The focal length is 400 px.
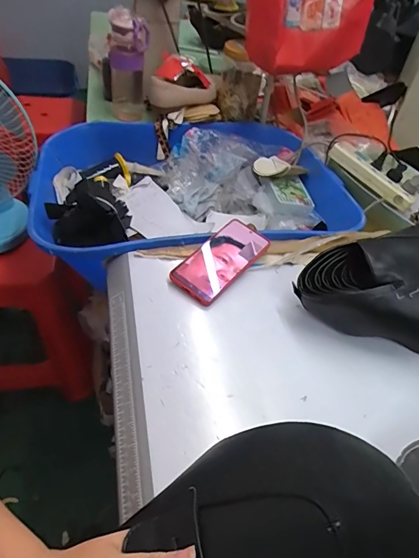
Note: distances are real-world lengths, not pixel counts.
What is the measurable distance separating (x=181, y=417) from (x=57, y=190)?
1.881 ft

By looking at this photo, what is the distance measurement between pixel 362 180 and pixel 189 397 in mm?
650

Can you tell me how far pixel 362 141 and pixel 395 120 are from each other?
0.245 meters

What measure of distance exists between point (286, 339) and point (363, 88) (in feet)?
3.861

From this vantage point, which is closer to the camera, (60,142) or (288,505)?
(288,505)

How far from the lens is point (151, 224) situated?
90.9cm

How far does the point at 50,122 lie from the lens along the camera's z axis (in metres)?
1.580

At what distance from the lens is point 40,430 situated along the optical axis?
1132 mm

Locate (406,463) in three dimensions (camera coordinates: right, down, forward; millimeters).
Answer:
(202, 190, 413)

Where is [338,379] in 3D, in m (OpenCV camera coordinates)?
(0.168, 0.131, 0.523)

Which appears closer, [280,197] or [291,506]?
[291,506]

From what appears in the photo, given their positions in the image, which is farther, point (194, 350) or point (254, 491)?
point (194, 350)

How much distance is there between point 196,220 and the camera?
0.916 metres

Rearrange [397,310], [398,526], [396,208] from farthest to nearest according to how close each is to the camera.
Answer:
[396,208] > [397,310] > [398,526]

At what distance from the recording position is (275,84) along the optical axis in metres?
1.032

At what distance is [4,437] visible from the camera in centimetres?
110.4

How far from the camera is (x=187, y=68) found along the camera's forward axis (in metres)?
1.035

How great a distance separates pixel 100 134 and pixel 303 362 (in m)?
0.722

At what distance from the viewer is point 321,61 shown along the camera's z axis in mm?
880

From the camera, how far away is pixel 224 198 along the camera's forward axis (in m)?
0.951

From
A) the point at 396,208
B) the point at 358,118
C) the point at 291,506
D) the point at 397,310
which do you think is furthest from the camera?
the point at 358,118

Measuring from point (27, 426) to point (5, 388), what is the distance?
5.04 inches

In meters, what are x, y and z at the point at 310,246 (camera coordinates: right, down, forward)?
(0.169, -0.055, 0.676)
